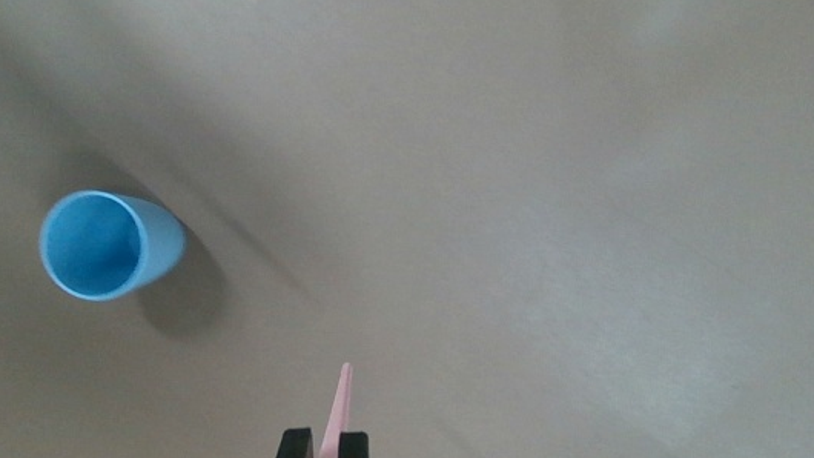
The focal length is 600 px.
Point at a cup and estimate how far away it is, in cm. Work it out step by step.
Position in the image: (108, 245)
Edges: (40, 234), (177, 262)
Apparent size = sqrt((177 - 40)^2 + (262 - 234)^2) = 140 px
True size: about 10.3 cm
Depth = focal length * true size / apparent size = 600 * 10.3 / 140 = 44.1 cm
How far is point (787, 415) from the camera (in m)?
0.474
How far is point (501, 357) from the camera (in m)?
0.495
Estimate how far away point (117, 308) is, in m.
0.519
